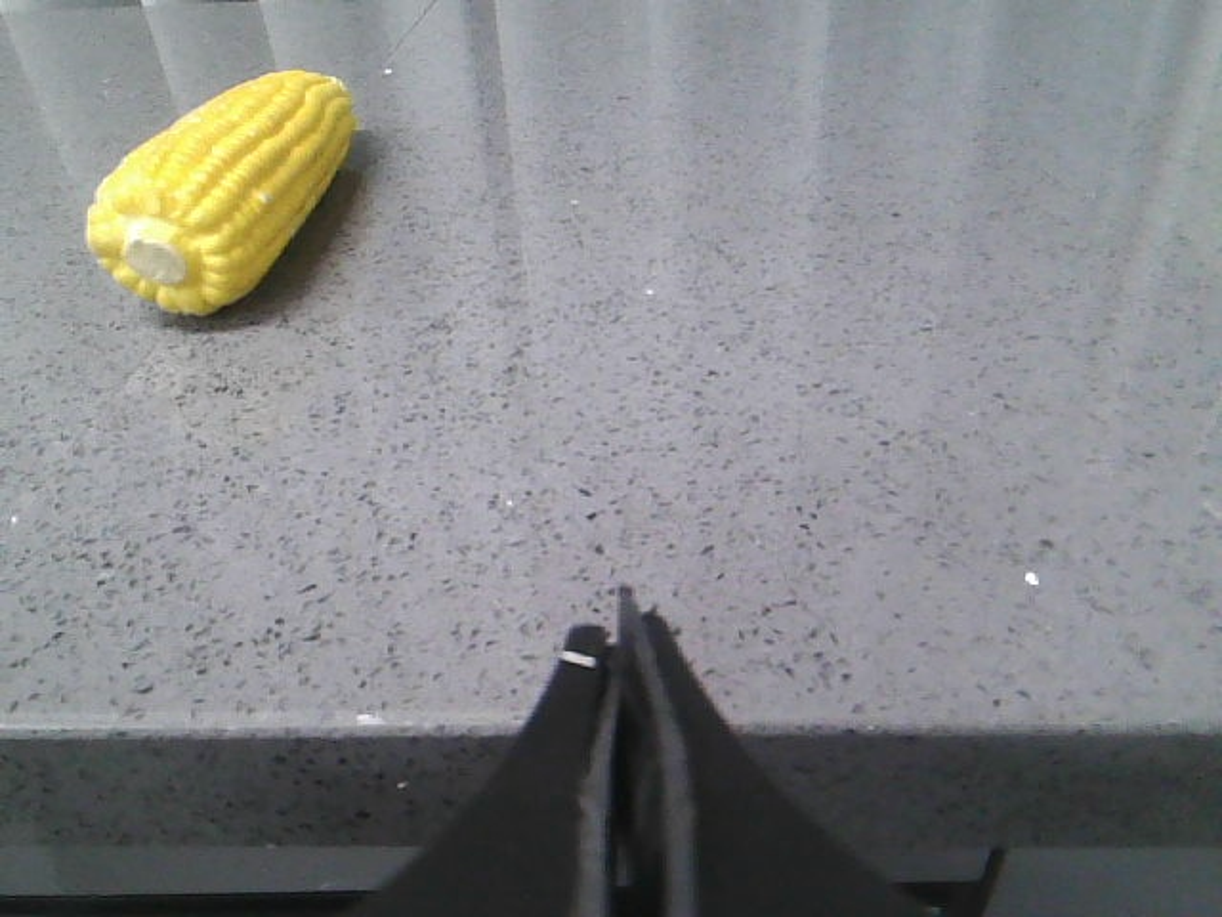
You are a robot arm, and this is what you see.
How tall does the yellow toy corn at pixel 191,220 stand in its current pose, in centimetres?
4.7 centimeters

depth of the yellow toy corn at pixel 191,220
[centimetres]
26.8 centimeters

